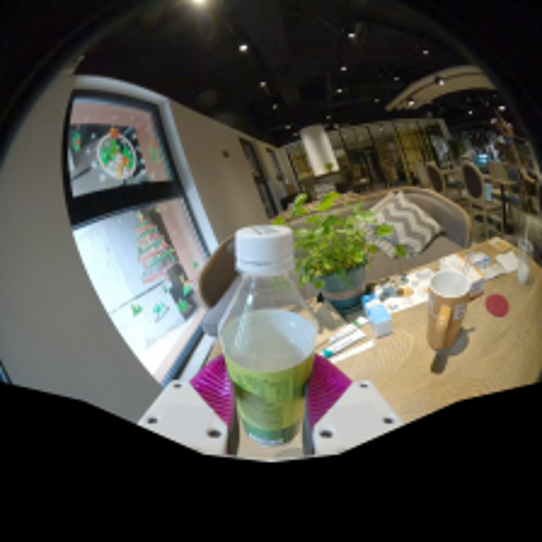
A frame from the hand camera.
<question>how about the striped cushion @ (405,223), is it farther than 2 m from the camera</question>
<answer>No.</answer>
<question>Relative to the potted green plant @ (337,240), how far back does the point at (139,158) sit? A rough figure will do. Reply in plain English.</question>
<answer>Roughly 0.68 m.</answer>
<question>Compare the white cup @ (451,289) with the green label @ (272,398): which one is closer to the camera? Reply in plain English.</question>
<answer>The green label is closer.</answer>
<question>Report the depth value at the point at (352,373). A rough figure will do. Reply in plain English.</question>
<answer>That's 0.34 m.</answer>
